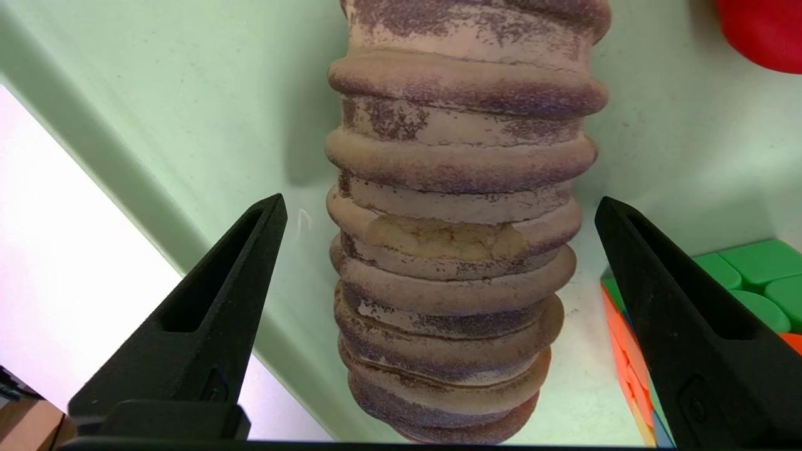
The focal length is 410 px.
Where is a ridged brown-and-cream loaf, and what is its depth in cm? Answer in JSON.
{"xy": [457, 156], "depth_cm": 7.8}
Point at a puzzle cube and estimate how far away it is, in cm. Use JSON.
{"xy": [751, 276], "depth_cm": 11.8}
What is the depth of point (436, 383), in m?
0.114
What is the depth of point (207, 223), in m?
0.145
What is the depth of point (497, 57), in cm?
7.1
